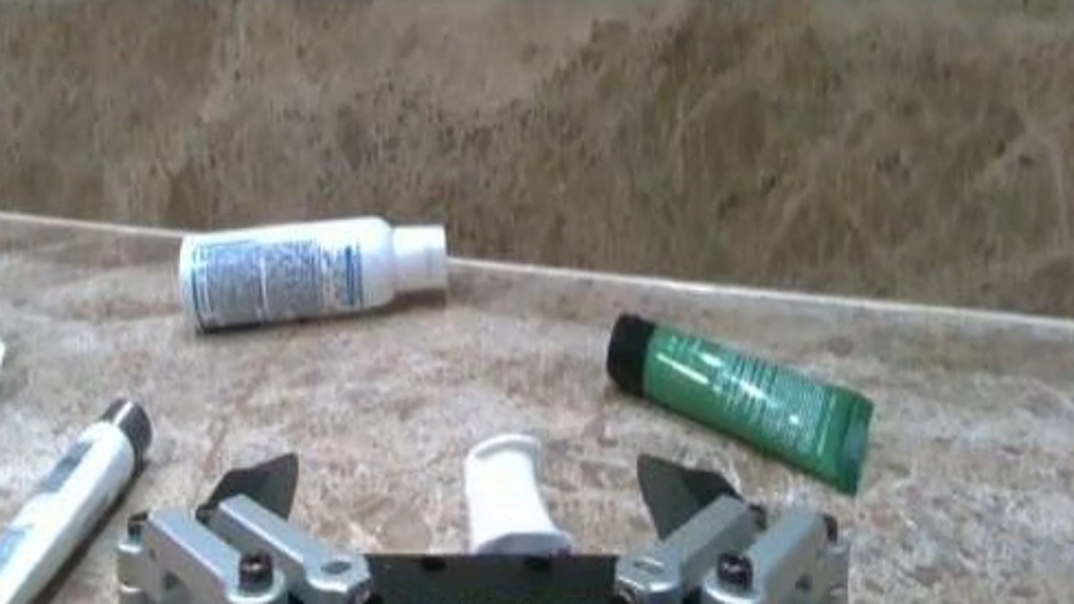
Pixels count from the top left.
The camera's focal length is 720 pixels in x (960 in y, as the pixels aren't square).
The longest measurement of the printed label is around 3.3 inches.
Seen from the camera, the dark cap located at (130, 422) lies at a depth of 11.3 inches.
Of the printed label and the black cap located at (629, 354), the one farther from the camera is the printed label.
